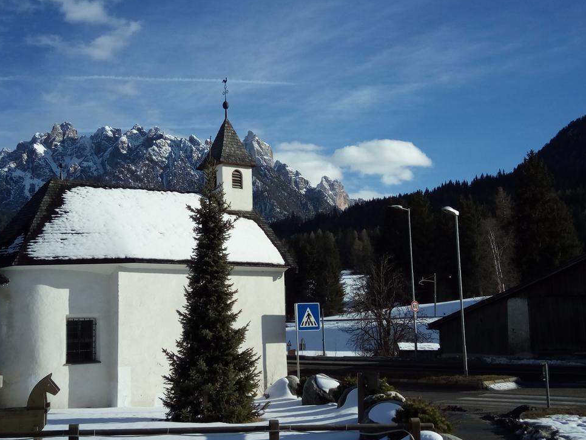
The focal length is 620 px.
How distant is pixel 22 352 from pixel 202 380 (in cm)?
767

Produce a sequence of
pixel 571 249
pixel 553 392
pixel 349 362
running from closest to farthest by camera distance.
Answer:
pixel 553 392, pixel 349 362, pixel 571 249

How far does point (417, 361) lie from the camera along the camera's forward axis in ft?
111

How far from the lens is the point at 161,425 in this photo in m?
13.1

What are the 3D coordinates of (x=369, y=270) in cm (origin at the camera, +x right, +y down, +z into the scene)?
(771, 506, 6262)

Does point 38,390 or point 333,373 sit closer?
point 38,390

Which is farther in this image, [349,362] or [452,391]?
[349,362]

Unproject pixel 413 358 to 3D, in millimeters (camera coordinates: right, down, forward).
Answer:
(7150, 8213, 37020)

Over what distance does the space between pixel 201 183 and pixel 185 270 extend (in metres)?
5.47

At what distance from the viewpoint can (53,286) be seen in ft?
62.5

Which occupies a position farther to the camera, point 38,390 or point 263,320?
point 263,320

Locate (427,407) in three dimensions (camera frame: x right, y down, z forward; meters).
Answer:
(2.34, 3.25, 10.80)

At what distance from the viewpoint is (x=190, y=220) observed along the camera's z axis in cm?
2341

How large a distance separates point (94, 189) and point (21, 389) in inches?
302

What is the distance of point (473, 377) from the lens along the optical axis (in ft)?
71.5

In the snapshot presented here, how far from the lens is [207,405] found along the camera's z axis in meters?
13.9

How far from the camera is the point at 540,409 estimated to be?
1432cm

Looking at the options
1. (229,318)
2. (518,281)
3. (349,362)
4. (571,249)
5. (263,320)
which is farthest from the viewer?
(518,281)

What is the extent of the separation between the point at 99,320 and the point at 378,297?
22384mm

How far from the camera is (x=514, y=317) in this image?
3328cm

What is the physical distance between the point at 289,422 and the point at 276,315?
956cm

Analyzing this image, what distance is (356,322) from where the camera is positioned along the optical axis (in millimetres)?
57100

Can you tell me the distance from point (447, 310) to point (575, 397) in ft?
151
